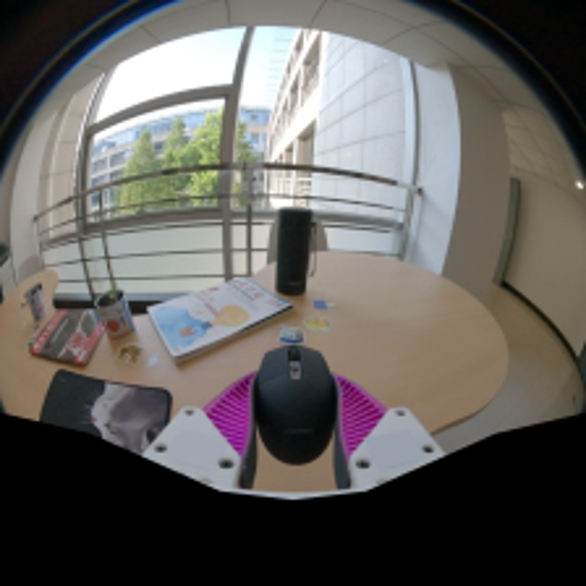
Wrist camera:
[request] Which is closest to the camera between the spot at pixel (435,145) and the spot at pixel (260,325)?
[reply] It looks like the spot at pixel (260,325) is nearer.
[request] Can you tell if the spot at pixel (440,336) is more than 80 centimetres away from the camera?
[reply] No.
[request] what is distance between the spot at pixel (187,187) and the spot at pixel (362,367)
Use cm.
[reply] Roughly 168.0 centimetres in a straight line.
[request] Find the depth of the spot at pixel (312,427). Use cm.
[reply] It's roughly 10.3 centimetres from the lens.
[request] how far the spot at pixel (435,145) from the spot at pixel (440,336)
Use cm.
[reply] approx 175.4 centimetres
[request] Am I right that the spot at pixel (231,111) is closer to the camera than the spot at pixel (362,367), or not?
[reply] No.
